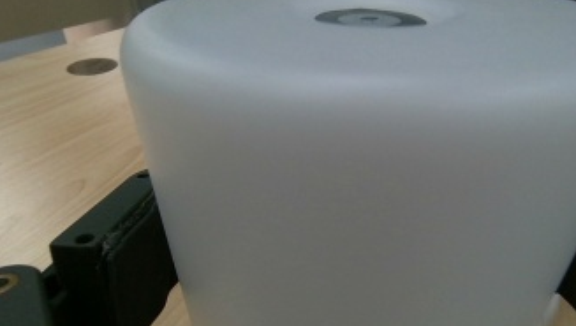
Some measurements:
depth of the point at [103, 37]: 19.3 in
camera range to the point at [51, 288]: 2.8 in
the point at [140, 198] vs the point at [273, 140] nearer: the point at [273, 140]
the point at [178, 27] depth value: 2.4 in
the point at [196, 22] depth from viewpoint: 2.5 in
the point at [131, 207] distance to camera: 3.1 in
